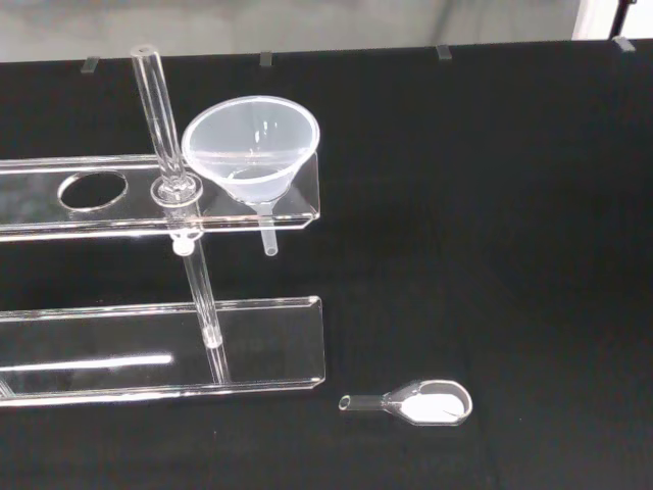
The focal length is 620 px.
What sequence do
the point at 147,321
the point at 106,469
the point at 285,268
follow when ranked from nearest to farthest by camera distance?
the point at 106,469
the point at 147,321
the point at 285,268

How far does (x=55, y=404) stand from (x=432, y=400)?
0.311 m

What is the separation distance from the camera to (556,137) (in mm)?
794

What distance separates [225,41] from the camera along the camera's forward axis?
1.117 meters

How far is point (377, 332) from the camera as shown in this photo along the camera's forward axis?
0.572 m

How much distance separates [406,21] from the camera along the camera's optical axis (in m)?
1.106

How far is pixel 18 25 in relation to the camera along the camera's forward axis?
1.077m

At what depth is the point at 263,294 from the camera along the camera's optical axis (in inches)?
23.88

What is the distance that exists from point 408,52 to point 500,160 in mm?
287

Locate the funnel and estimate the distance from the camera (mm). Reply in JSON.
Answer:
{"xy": [252, 150], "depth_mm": 433}

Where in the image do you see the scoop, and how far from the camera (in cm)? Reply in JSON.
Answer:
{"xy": [417, 402], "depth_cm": 51.2}

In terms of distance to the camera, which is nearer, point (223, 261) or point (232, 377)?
point (232, 377)

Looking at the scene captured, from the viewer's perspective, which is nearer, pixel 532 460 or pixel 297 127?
pixel 297 127

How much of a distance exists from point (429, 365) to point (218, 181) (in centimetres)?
26.5

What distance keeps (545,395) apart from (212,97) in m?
0.586

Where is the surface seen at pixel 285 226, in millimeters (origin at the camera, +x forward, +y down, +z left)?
(418, -13, 30)

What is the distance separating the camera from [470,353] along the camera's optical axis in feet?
1.818

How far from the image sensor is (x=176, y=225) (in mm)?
416

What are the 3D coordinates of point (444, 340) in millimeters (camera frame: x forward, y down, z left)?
(565, 86, -104)
